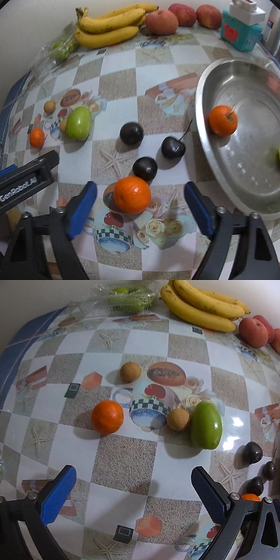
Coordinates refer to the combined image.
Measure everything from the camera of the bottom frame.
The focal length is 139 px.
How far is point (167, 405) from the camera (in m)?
0.163
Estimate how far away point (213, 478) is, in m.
0.133
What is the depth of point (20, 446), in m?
0.168
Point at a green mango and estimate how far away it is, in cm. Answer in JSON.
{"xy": [206, 425], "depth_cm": 12.0}
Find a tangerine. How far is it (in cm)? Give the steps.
Location: (107, 417)
Edge pixels: (91, 422), (123, 411)
Size in pixels = sqrt((123 - 91)^2 + (422 - 411)^2) = 34 px
True size: about 3.5 cm
Depth = focal length * true size / size in pixels = 139 * 3.5 / 34 = 14.3 cm
